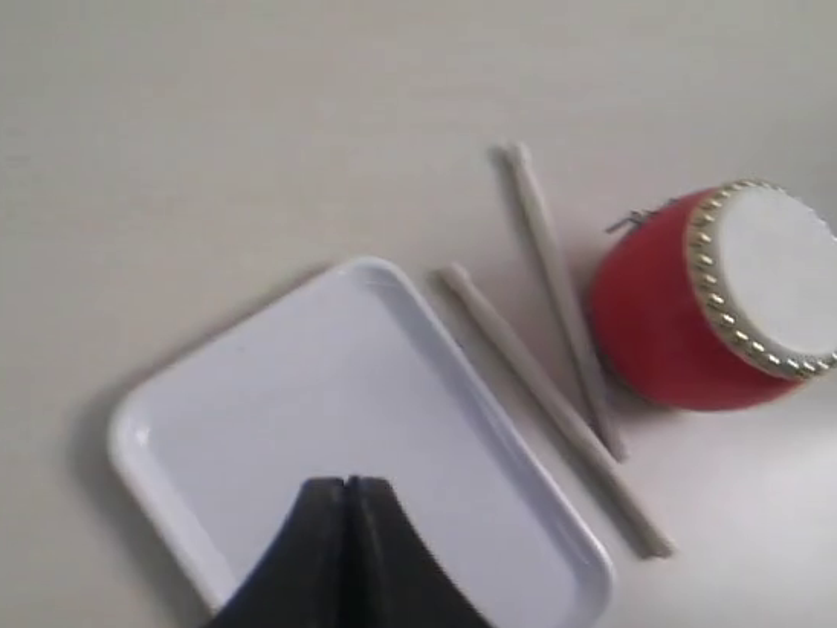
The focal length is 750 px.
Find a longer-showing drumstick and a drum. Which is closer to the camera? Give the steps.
Longer-showing drumstick: at (651, 543), depth ≈ 46.2 cm
Drum: at (712, 301), depth ≈ 40.5 cm
Comparison: 40.5 < 46.2
Closer: drum
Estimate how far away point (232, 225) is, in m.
0.43
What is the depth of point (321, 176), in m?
0.47
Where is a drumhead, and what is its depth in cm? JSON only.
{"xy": [773, 245], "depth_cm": 42.0}
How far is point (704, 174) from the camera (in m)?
0.58
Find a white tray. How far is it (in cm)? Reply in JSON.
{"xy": [342, 381], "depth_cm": 42.5}
